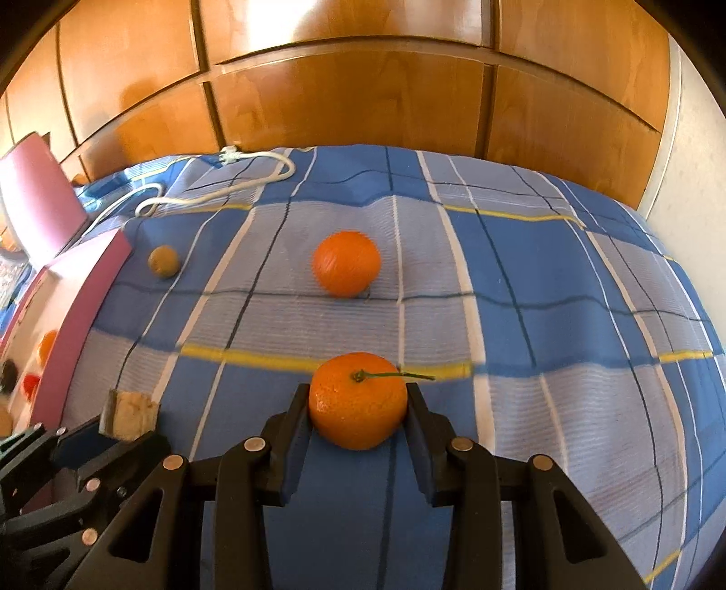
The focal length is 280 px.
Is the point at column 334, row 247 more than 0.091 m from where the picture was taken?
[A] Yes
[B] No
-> A
